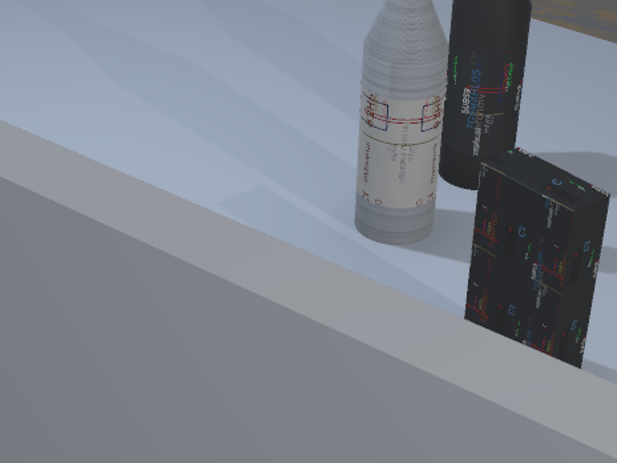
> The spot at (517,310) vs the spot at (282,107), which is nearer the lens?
The spot at (517,310) is nearer the lens.
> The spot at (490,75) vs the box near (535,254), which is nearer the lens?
The box near (535,254) is nearer the lens.
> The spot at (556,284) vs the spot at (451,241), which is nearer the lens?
The spot at (556,284) is nearer the lens.
